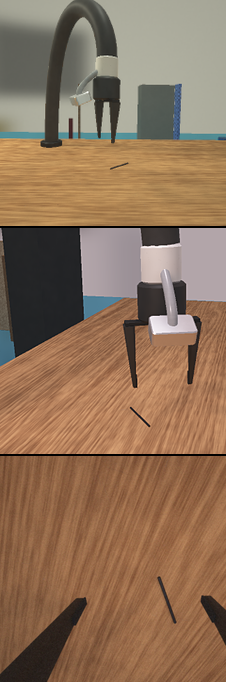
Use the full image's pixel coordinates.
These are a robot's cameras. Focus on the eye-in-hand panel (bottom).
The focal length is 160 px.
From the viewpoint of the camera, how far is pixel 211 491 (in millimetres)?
152

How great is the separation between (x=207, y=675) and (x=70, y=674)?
24.0cm

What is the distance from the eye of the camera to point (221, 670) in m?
0.24

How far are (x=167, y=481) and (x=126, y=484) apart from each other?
0.04 metres

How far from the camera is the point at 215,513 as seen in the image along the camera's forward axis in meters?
0.16

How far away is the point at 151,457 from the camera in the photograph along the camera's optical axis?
154 millimetres

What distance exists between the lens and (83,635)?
26.3cm

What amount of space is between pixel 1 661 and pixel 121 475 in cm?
34.8

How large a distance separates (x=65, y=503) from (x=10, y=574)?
121 millimetres

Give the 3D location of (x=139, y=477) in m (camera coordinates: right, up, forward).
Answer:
(0.028, 0.094, 0.163)

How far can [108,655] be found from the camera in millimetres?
272

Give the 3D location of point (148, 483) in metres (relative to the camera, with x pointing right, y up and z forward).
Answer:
(0.037, 0.089, 0.163)

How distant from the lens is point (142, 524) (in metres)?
0.18

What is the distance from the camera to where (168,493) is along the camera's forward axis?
162 mm

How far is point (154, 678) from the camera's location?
27.7 centimetres

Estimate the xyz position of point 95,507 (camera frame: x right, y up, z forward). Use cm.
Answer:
(-1.7, 6.7, 18.5)
